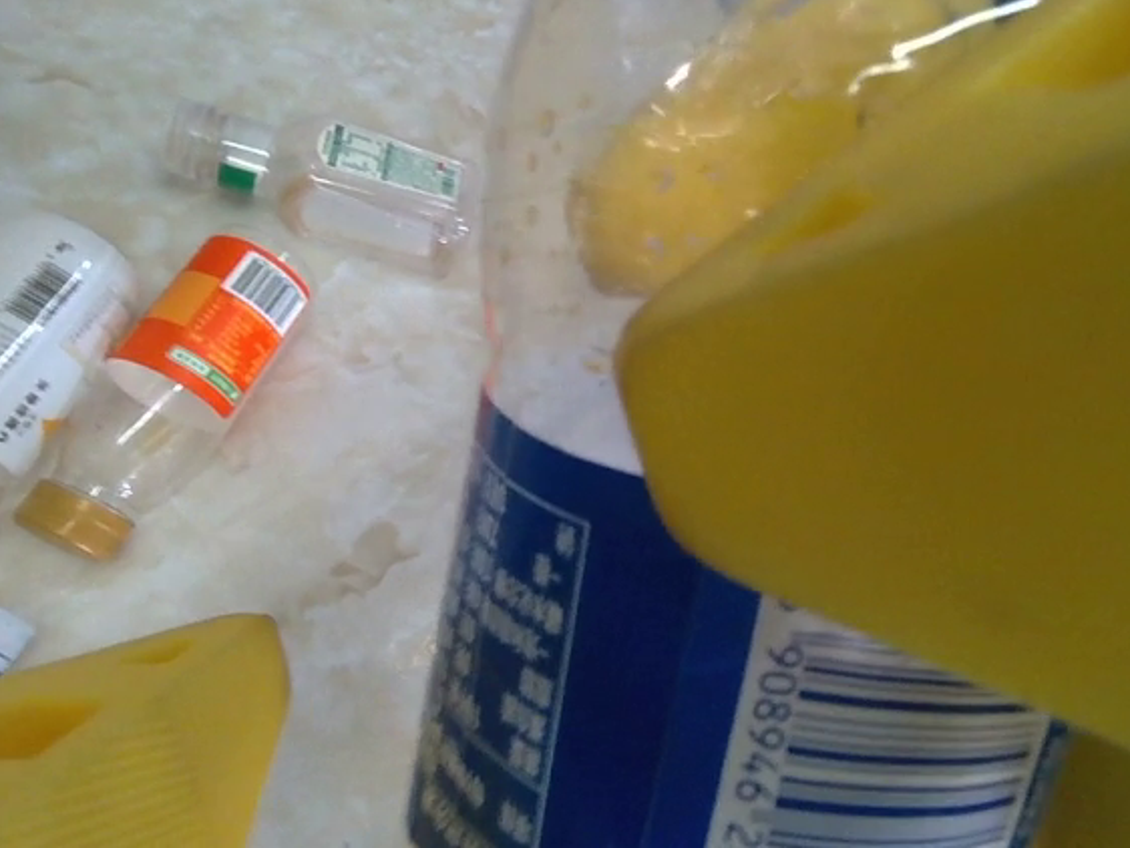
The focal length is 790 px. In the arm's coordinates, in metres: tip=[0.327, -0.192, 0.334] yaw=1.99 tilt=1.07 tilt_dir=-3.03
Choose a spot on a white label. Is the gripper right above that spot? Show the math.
White label: at (360, 153)
Going straight down, the gripper lands at: (264, 788)
Error right in the image ≈ -0.025 m, ignoring height (the point only appears right of the landing spot because of the viewpoint)
Error up in the image ≈ 0.300 m
Image right, in the arm's axes = (cos(yaw), sin(yaw)) = (cos(1.99), sin(1.99)) = (-0.407, 0.913)
Image up, in the arm's axes = (-sin(yaw), cos(yaw)) = (-0.913, -0.407)
Move = error right × image right + error up × image up = -0.025 × (-0.407, 0.913) + 0.300 × (-0.913, -0.407) = (-0.264, -0.145) m
New position = tip + move = (0.327, -0.192) + (-0.264, -0.145) = (0.063, -0.337) m
Distance to move = √((-0.264)² + (-0.145)²) = 0.301 m
Lined up (within 0.02 m)? 0.301 ≥ 0.02, so no
